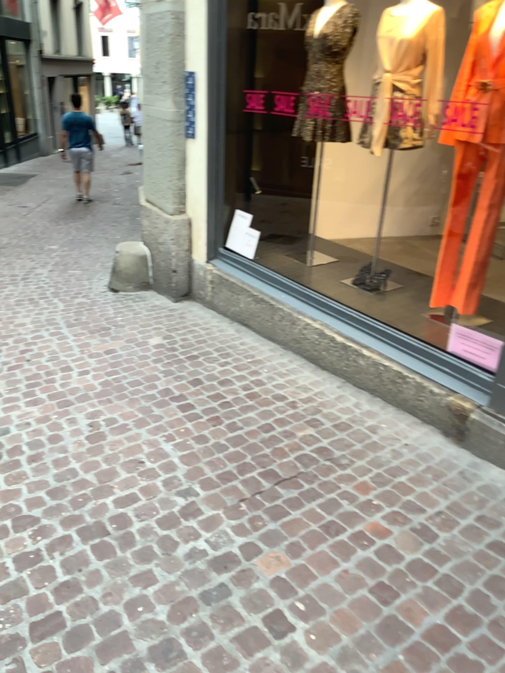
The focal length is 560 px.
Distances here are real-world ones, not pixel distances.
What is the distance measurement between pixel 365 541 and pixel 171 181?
330 cm

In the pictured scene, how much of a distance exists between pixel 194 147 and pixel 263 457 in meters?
2.54

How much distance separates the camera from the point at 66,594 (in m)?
1.90

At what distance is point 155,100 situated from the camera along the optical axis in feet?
14.2

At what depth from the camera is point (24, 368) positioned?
3523 mm

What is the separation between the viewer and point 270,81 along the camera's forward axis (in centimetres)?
411

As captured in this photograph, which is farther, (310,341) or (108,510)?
(310,341)

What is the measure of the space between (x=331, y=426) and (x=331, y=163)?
2651 mm

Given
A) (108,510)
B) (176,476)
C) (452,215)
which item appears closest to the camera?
(108,510)

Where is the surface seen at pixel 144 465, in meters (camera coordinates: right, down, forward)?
(-0.50, 0.63, 2.58)

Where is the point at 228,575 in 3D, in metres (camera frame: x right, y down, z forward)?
(-0.08, 0.87, 1.97)

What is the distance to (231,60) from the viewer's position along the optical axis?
4.00 m

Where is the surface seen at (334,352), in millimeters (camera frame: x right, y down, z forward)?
(496, 139, 3342)

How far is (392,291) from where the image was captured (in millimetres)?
3678

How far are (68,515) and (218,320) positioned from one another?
86.7 inches

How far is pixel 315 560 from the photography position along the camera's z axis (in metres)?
2.03

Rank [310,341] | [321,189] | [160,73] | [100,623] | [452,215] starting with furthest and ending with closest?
1. [321,189]
2. [160,73]
3. [310,341]
4. [452,215]
5. [100,623]

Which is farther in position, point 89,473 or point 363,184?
point 363,184

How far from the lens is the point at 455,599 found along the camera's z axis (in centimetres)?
186

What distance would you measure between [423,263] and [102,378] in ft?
8.57

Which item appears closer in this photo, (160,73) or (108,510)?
(108,510)

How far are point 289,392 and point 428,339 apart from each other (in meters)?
0.83

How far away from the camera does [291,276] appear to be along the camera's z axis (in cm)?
404
